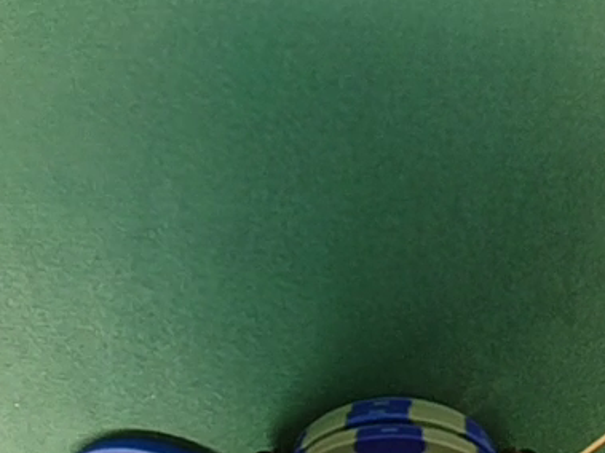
I'm checking: point <24, 284> further than 2 inches from the camera? (Y/N) Y
Tell me if point <425, 292> is nearer to the camera than 7 inches. (Y/N) Y
Between point <470, 147> and point <18, 35>, how far is it? Use a full sentence. distance from point <18, 35> to point <470, 147> is roughly 3.0 inches
Depth reading at point <171, 18>? Use a full sentence. The camera is separated from point <171, 18> by 3.0 inches.
So how far away from us is point <334, 195> in this picture? Use a full sentence. Seen from the camera, point <334, 195> lies at a depth of 3.2 inches.
Quick one: depth of point <344, 155>? Use a full sentence. Measured from the camera, point <344, 155> is 3.2 inches away.
